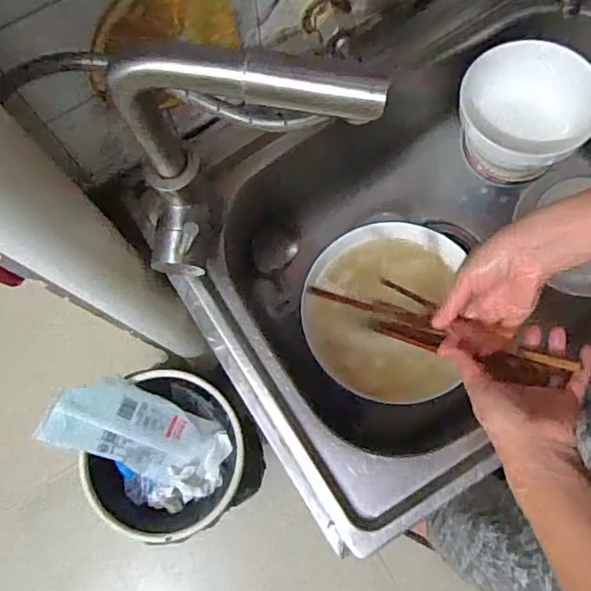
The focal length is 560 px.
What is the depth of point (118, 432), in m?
0.913
